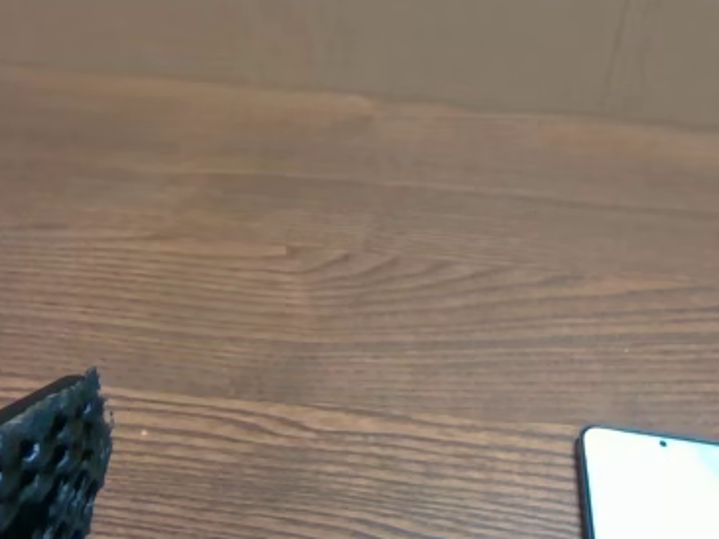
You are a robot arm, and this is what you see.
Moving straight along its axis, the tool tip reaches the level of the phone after 119 millimeters.
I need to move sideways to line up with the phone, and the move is 112 millimeters to the right.
